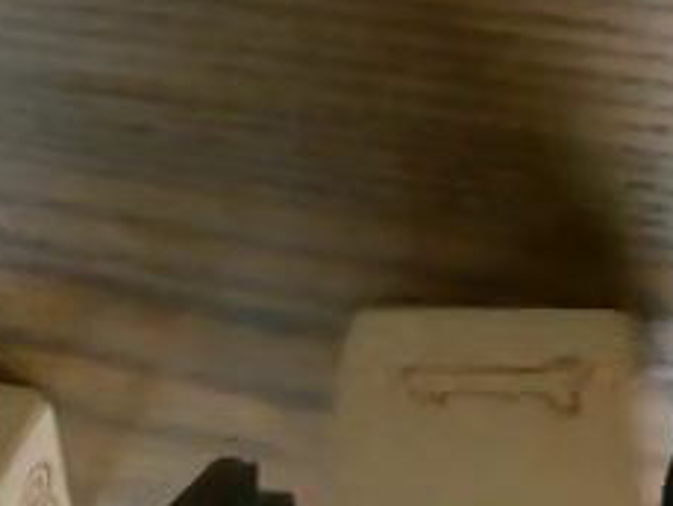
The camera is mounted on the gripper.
**Depth of the spot at pixel column 404, row 366 from the viewer in millimetres? Format: JSON**
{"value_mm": 95}

**How do the spot at pixel column 574, row 475 and the spot at pixel column 57, row 230 compare, which is closer to the camera? Format: JSON**
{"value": "spot at pixel column 574, row 475"}

**Between the spot at pixel column 207, row 63 and the spot at pixel column 480, row 92, what's the distance in millimetres? Format: JSON**
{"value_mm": 27}

**Need depth of the spot at pixel column 668, row 1 from the camera. Report lengths in millimetres. Format: JSON**
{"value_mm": 82}

**For this image, determine the depth of the spot at pixel column 536, row 395. Report lengths in millimetres. Format: JSON**
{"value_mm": 90}

**So how far away from us is the spot at pixel column 207, row 63 in this picture in millimetres? Format: JSON**
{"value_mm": 94}

**I'd like the distance from the camera to the spot at pixel column 480, row 92. Report lengths in millimetres. Format: JSON**
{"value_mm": 90}

**Give me the direct distance from the spot at pixel column 57, row 230 to the spot at pixel column 536, row 395. Report lengths in millimetres. Format: JSON**
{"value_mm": 56}

